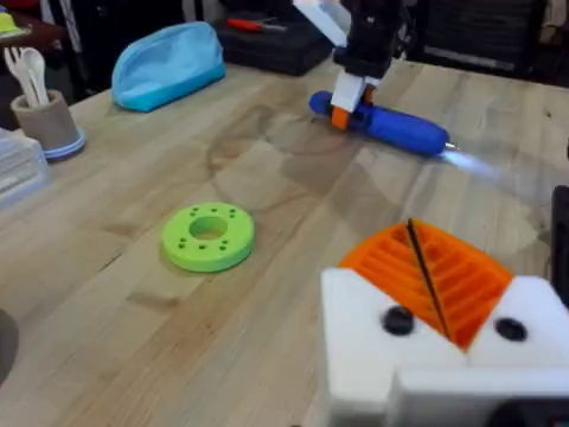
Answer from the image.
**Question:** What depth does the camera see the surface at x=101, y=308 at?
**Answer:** 37 cm

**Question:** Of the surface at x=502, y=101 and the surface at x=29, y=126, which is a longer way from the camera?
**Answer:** The surface at x=502, y=101

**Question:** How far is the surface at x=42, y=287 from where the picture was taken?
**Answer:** 38 cm

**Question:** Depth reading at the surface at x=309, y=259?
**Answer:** 41 cm

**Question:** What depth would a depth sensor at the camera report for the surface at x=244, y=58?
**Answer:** 83 cm

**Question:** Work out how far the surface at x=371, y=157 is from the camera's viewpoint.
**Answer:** 57 cm

